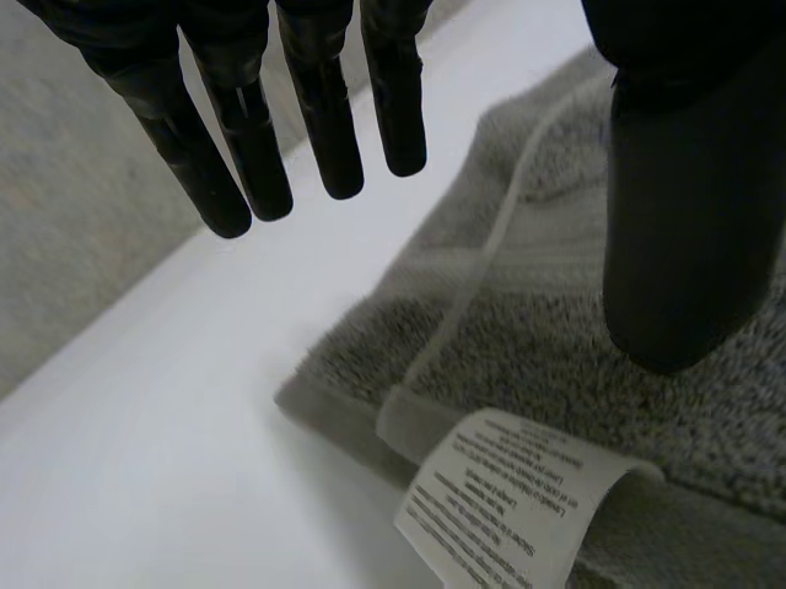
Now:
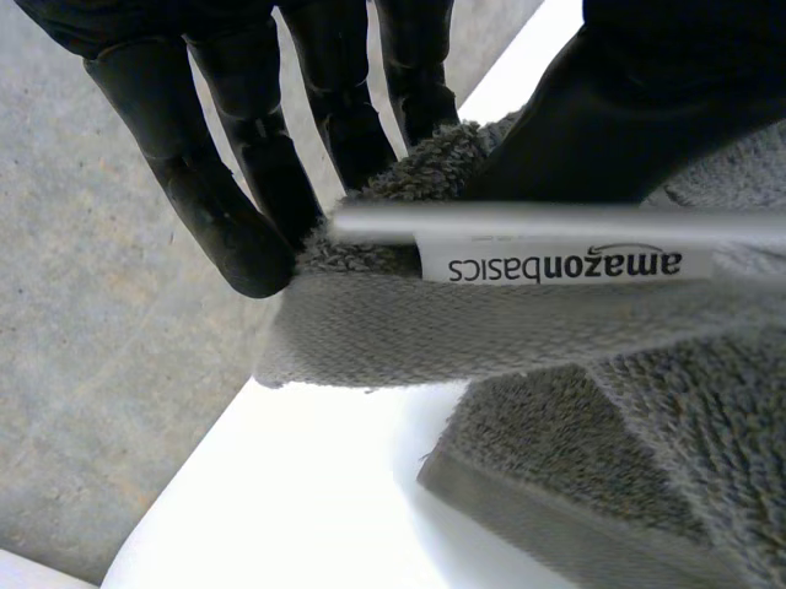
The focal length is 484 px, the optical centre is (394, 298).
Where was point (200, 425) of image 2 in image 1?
[68, 330]
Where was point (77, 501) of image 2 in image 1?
out of view
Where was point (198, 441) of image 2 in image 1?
[64, 344]
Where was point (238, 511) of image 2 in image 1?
[89, 387]
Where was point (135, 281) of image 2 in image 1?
[23, 190]
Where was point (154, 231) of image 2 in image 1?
[48, 148]
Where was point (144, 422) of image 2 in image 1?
[12, 319]
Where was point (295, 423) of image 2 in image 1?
[150, 327]
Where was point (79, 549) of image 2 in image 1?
out of view
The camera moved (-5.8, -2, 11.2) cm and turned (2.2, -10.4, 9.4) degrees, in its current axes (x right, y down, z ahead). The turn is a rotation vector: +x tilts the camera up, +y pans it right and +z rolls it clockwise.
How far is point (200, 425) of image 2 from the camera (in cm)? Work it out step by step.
Match in image 1: (68, 330)
Lens distortion: small
Without the rotation = (68, 330) rotated by (-2.2, 10.4, -9.4) degrees = (191, 386)
Shift in y = 386 - 425 = -39 px
Pixels from centre = 386 - 298 = 88 px
Depth = (focal length × move down - pixels from centre × move ahead) / shift = (484 × (-2) - 88 × 11.2) / (-39) = (-968 - 985.6) / (-39) = -1953.6 / (-39) = 50.1 cm
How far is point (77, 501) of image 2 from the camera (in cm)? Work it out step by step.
Match in image 1: out of view, so can't triangulate
Estimated depth ≈ 46.7 cm
